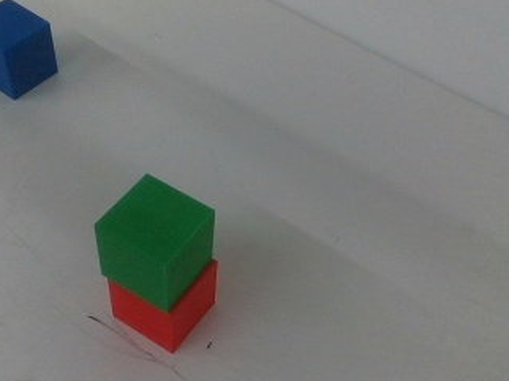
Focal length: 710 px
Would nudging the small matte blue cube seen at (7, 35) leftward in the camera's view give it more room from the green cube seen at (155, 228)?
yes
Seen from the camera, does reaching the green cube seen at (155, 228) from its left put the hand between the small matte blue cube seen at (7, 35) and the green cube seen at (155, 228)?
yes
